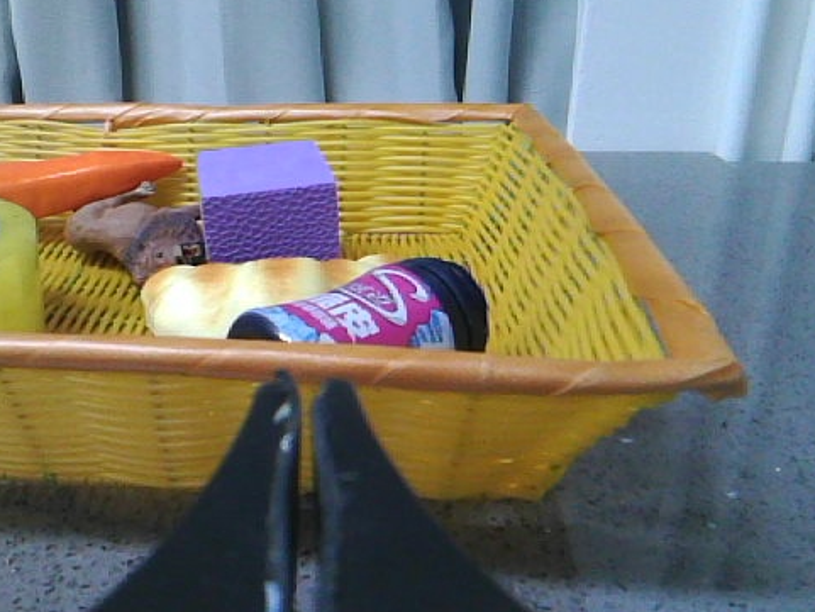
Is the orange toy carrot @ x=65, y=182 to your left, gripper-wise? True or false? True.
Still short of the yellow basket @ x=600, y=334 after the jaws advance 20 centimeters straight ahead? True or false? False.
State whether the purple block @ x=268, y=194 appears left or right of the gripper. My answer: left.
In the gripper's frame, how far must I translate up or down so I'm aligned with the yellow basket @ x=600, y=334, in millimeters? It's 51 millimeters down in the gripper's frame.
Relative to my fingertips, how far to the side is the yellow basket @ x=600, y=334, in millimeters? Approximately 92 millimeters to the right.
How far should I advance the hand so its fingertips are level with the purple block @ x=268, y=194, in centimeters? 23.5 centimeters from the fingertips.
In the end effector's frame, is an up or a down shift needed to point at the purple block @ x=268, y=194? Move down.
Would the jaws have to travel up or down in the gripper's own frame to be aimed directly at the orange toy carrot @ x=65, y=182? It's down.
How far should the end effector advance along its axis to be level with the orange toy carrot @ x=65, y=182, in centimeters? 31.8 centimeters ahead.
